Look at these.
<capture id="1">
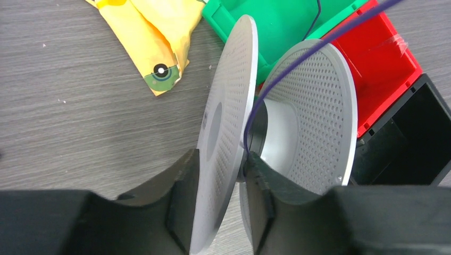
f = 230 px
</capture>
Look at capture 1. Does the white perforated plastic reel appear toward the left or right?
Right.
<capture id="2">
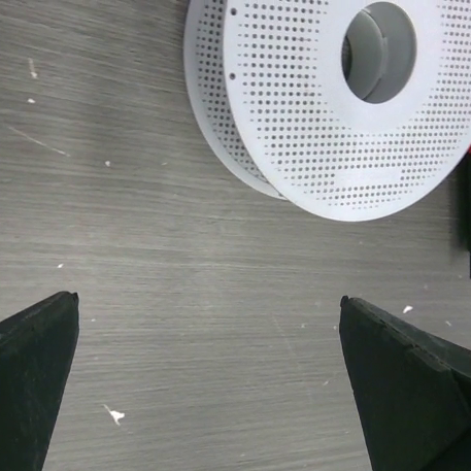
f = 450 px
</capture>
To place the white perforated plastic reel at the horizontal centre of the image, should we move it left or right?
Left.
